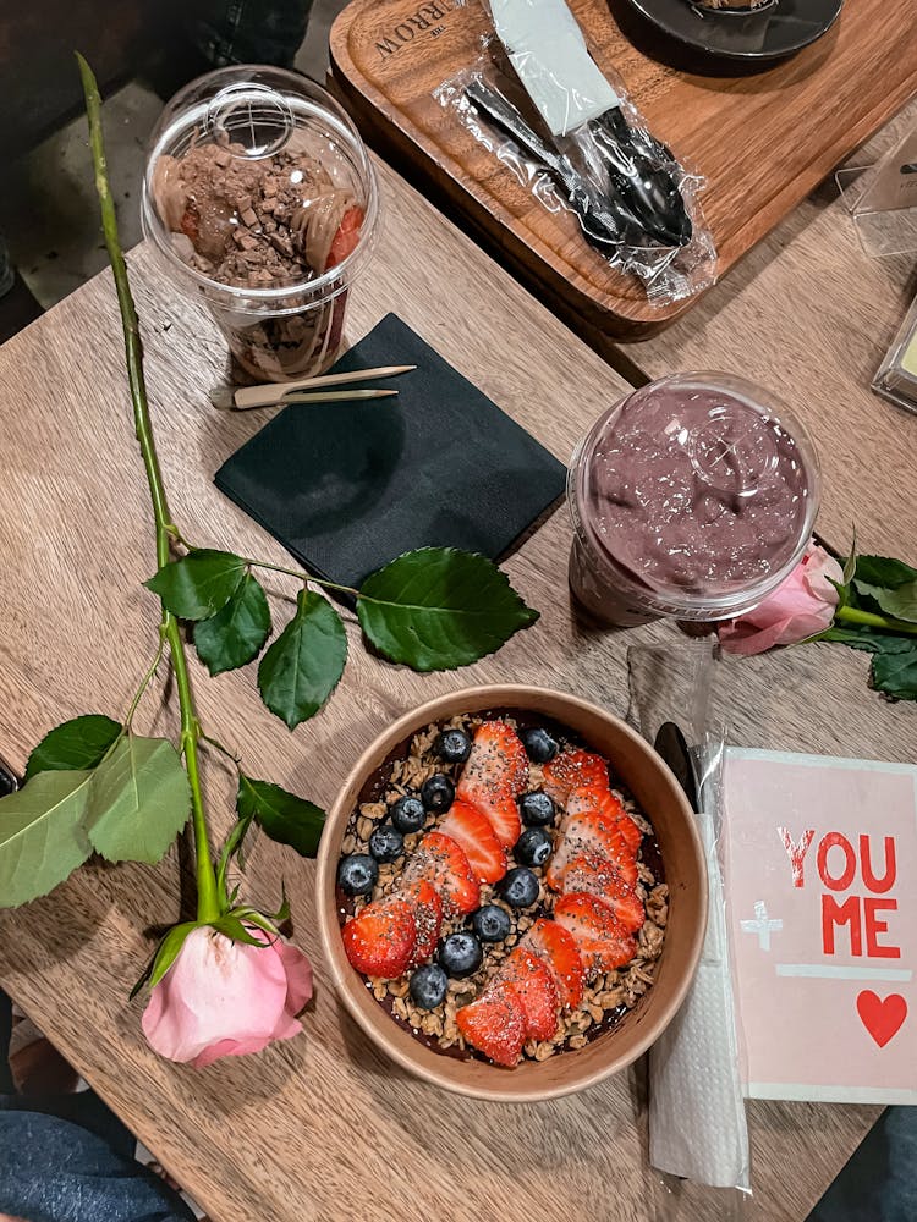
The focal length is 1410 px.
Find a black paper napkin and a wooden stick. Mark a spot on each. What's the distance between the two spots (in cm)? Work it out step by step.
Black paper napkin: at (393, 468), depth ≈ 64.4 cm
Wooden stick: at (311, 383), depth ≈ 64.2 cm
Gap across the image ≈ 5.4 cm
Depth gap = 64.4 − 64.2 = 0.2 cm
Distance = √(gap across the image² + depth gap²) = √(5.4² + 0.2²) = 5.4 cm
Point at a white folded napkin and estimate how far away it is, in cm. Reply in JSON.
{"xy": [701, 1066], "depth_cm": 58.4}
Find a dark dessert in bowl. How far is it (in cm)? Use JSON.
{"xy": [512, 892], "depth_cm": 58.1}
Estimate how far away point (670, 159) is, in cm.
70.0
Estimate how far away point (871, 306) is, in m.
0.71
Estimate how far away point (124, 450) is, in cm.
63.7
